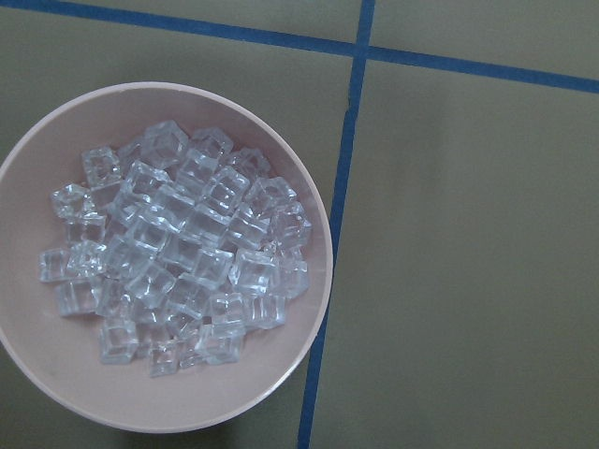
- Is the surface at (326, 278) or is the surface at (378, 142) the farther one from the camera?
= surface at (378, 142)
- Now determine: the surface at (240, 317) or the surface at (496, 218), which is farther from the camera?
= surface at (496, 218)
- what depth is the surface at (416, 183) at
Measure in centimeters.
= 34.2
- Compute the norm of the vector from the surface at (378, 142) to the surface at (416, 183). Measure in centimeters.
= 4.4
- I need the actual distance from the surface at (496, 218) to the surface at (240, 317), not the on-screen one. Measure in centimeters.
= 21.5
